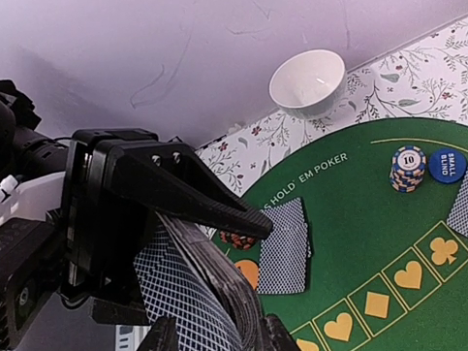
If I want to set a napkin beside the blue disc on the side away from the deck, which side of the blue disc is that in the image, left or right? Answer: right
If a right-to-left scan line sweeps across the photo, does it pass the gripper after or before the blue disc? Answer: after
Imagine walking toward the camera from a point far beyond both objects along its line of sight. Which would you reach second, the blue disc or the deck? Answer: the deck
